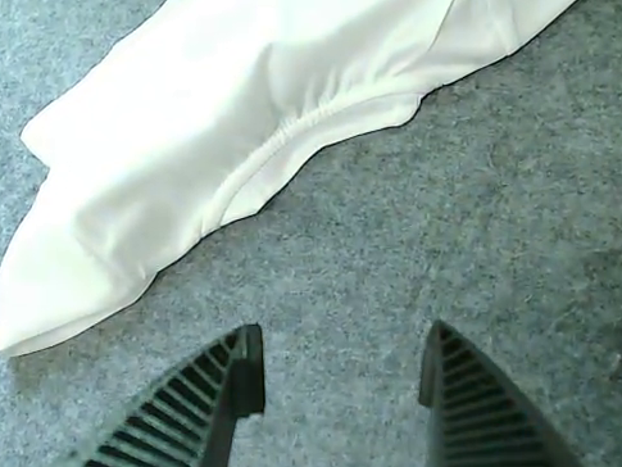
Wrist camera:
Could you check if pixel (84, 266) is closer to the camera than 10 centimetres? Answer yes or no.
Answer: no
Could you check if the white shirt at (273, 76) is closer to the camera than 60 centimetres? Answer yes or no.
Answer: yes
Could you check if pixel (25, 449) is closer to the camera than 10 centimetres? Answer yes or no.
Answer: no
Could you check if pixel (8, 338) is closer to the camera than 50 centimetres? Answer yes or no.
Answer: yes
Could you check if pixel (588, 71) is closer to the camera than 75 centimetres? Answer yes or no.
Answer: yes
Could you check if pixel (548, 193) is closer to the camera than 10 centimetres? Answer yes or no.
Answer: no
